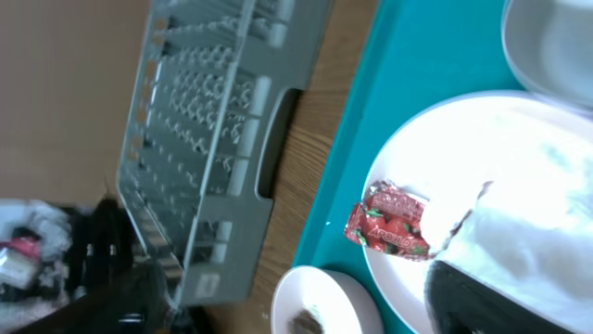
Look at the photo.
Centering the claw on the small white bowl seen at x=321, y=291 means moving it 3 cm to the right and 17 cm down.
To grasp the red wrapper seen at x=384, y=221, the jaws have to slide right.
The forward distance from the fingertips along the gripper's axis to the small white bowl seen at x=321, y=291 is 15 cm.
Along the gripper's pointing direction, the red wrapper seen at x=384, y=221 lies ahead of the fingertips by 13 cm.
